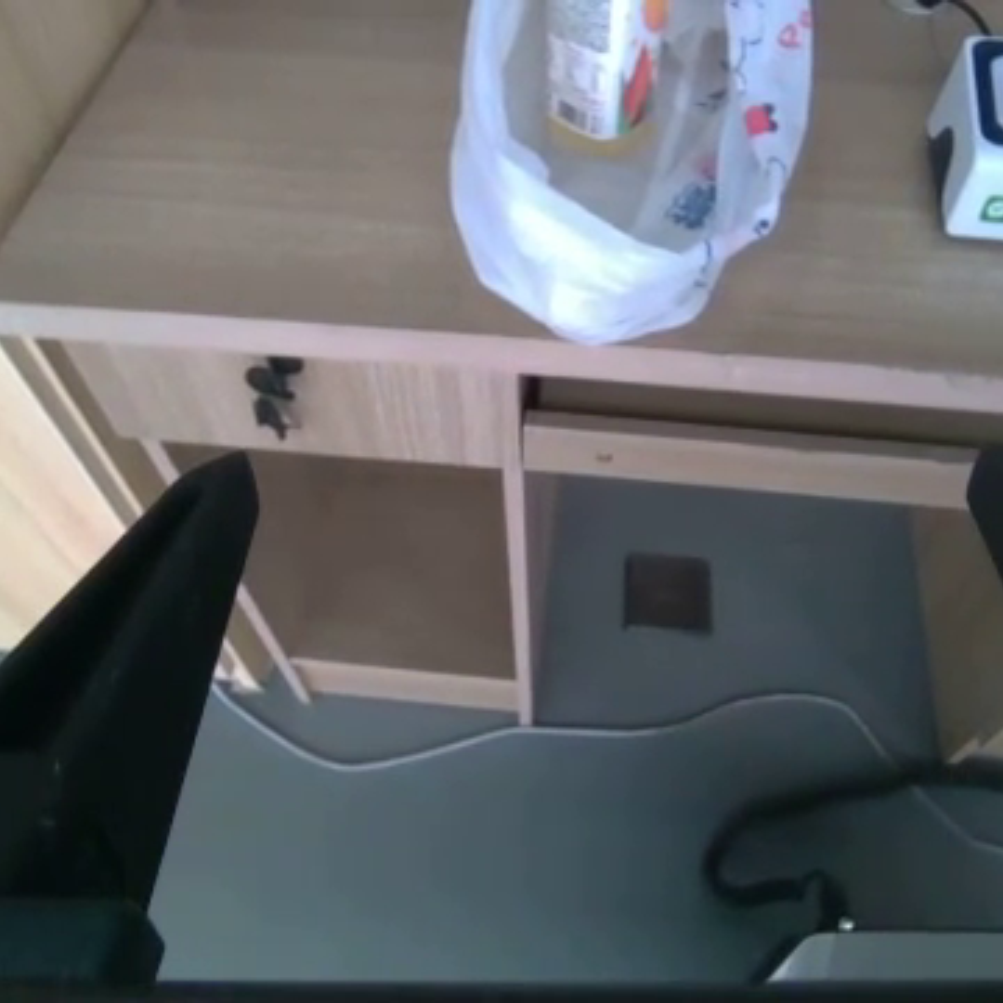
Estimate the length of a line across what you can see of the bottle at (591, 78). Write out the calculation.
Actual span ≈ 6.7 cm
Edges: (550, 78), (656, 78)
Apparent span = 656 − 550 = 106 px
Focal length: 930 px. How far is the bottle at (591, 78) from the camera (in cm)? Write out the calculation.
Distance = focal length × actual span ÷ apparent span = 930 × 6.7 ÷ 106 = 58.8 cm
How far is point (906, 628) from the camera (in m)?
1.222
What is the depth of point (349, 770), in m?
1.129
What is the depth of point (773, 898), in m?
1.042
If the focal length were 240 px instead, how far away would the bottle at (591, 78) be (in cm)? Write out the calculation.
Distance = focal length × actual span ÷ apparent span = 240 × 6.7 ÷ 106 = 15.2 cm
